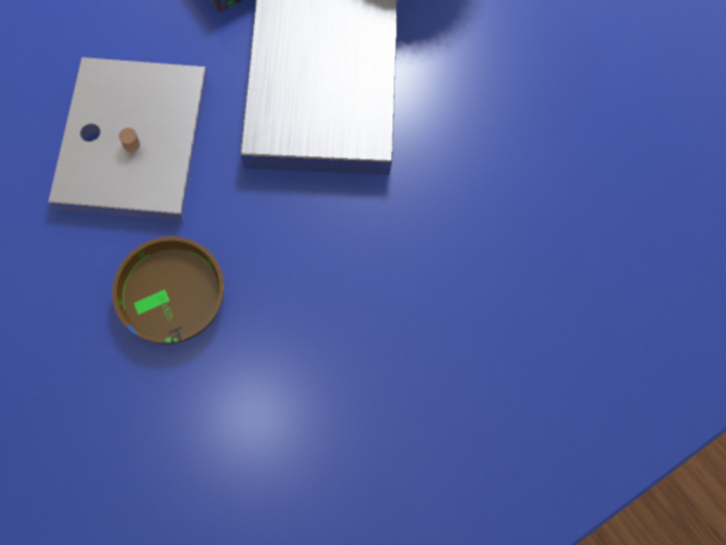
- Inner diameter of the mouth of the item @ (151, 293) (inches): 2
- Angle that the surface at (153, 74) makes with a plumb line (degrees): 90
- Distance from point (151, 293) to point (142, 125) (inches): 4
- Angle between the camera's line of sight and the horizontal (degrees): 70
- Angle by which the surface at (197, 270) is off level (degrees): 0
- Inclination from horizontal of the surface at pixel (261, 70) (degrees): 0
